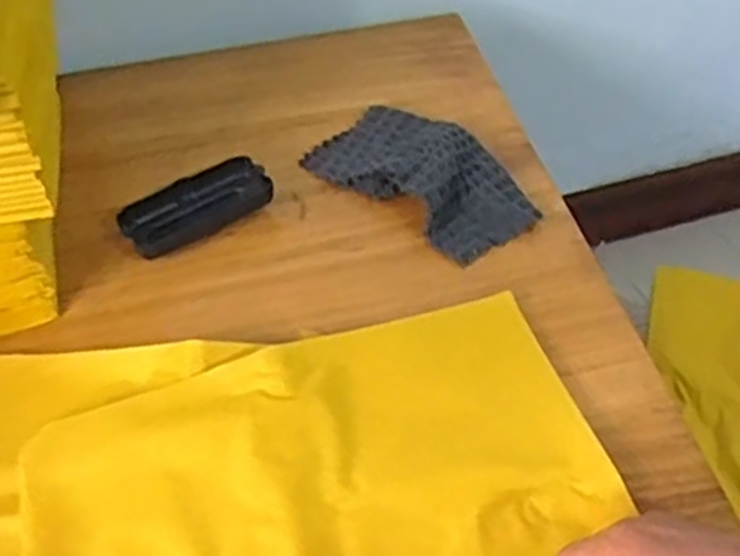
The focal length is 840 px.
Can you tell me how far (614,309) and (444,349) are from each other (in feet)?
0.393

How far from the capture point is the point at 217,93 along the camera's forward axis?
75.2cm

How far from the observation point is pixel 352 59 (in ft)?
2.567

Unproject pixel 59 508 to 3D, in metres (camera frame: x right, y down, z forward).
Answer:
(-0.170, 0.126, 0.476)

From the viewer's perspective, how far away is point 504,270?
594mm

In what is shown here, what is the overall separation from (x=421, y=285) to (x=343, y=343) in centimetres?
9.2

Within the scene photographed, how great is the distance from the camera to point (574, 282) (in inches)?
22.70

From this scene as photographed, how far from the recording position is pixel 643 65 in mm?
1112

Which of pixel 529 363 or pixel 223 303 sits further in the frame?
pixel 223 303

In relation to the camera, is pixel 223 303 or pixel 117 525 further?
pixel 223 303

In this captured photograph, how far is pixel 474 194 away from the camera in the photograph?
62.7cm

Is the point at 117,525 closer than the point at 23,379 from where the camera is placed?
Yes

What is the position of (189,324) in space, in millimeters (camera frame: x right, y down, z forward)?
(-123, 31, 583)

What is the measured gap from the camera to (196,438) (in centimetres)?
49.4

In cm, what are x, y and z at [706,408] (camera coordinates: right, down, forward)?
(33.2, 12.9, 81.8)

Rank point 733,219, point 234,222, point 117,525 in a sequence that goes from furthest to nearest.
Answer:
1. point 733,219
2. point 234,222
3. point 117,525

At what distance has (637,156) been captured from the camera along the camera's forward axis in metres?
1.168

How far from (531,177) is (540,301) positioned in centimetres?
13.1

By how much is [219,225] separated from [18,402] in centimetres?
18.5

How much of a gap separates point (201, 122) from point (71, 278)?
186mm

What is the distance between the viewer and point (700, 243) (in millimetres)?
1187

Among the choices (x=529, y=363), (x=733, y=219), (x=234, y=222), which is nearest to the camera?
(x=529, y=363)

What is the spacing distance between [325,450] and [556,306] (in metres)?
0.188
